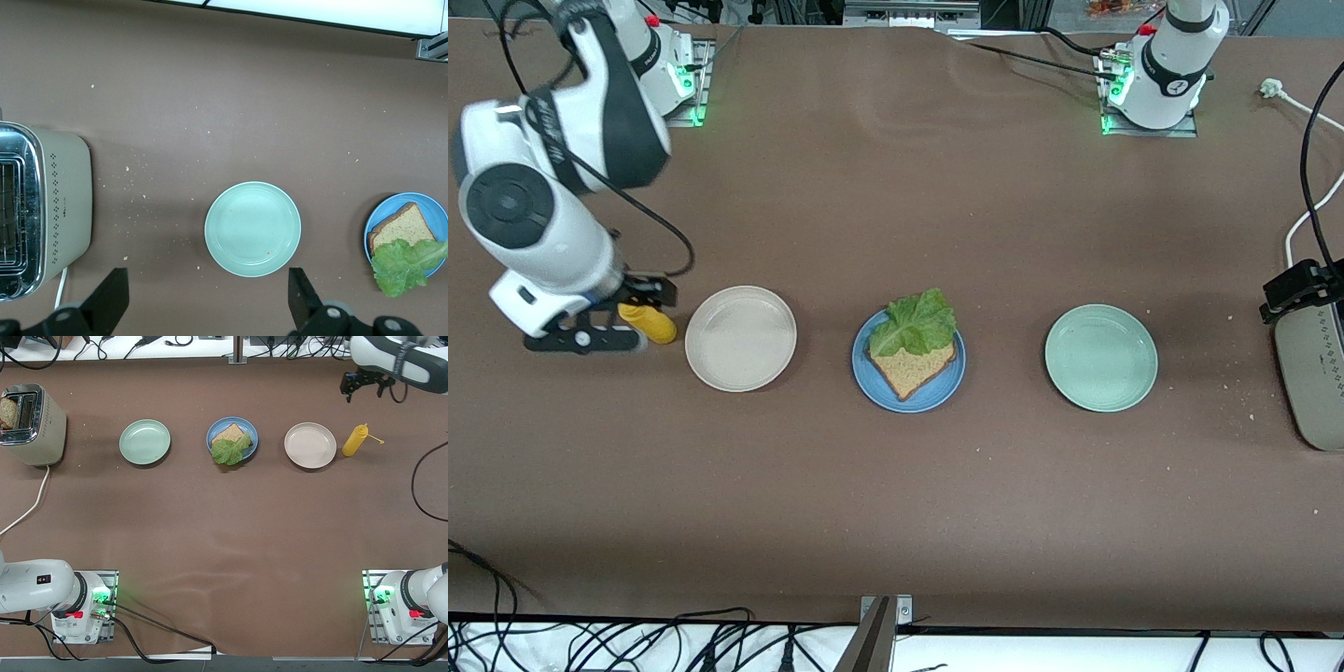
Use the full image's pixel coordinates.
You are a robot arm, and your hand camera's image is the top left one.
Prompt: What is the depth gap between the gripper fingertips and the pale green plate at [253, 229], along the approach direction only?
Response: Still 398mm.

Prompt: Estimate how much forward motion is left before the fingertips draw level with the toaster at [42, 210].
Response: About 206mm, forward only.

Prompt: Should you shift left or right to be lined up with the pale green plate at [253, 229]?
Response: Right, I think.

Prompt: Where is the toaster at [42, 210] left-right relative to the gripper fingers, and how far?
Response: Roughly 244mm left.

